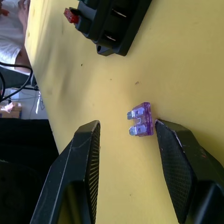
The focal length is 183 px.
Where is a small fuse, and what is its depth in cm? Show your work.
Pixel: (141, 120)
Endpoints: (138, 104), (142, 135)
Apparent size = √((142 - 138)² + (135 - 104)²) = 31 px
Actual size ≈ 1.8 cm
Distance from the camera = focal length × actual size / apparent size = 183 × 1.8 / 31 = 10.6 cm
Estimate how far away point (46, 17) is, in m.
0.34
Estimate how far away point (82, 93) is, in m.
0.19
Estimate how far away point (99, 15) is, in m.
0.11
